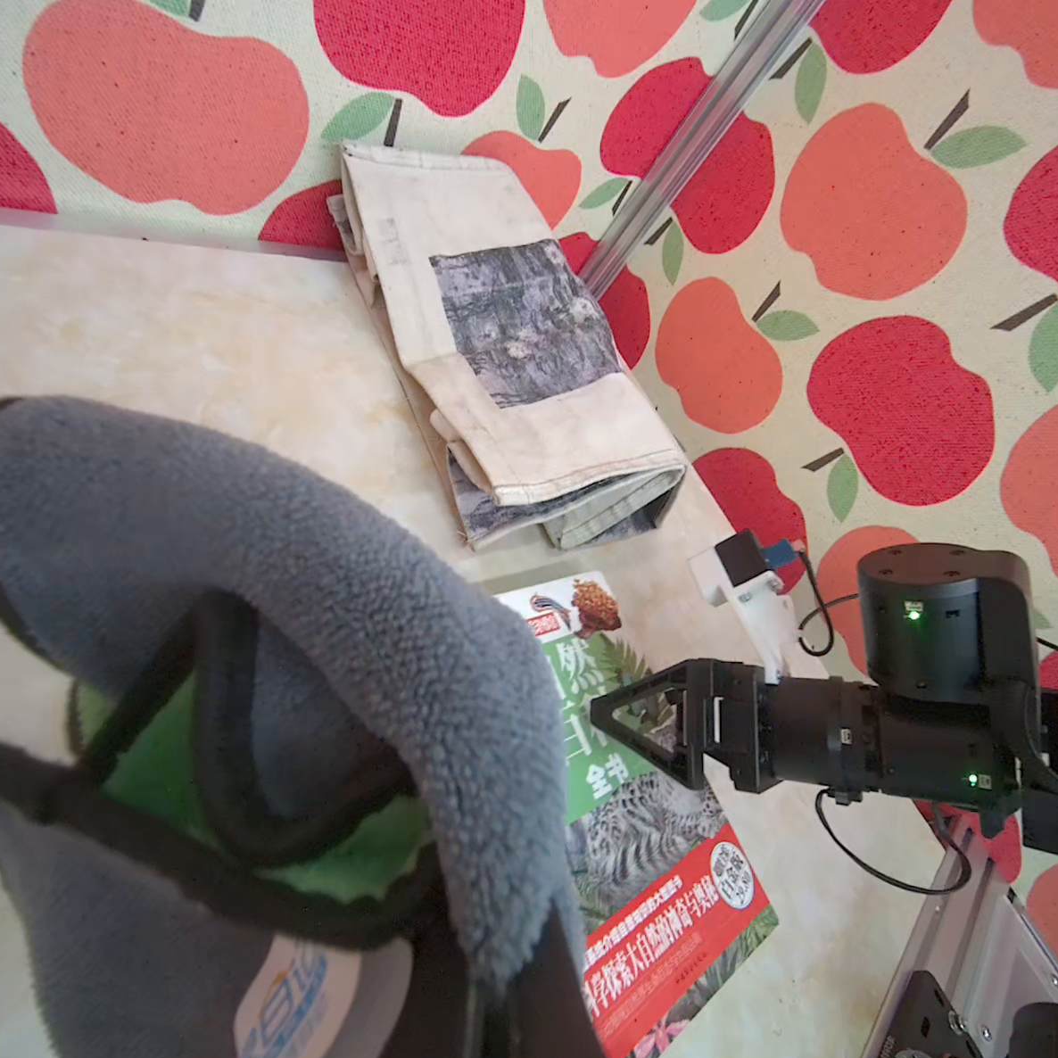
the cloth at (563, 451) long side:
363 millimetres
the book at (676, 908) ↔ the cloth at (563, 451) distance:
300 millimetres
